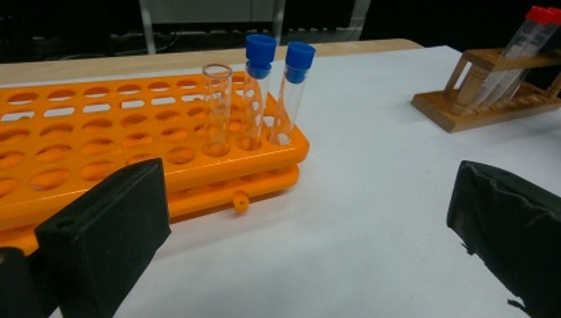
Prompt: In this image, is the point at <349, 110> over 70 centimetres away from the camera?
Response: Nope

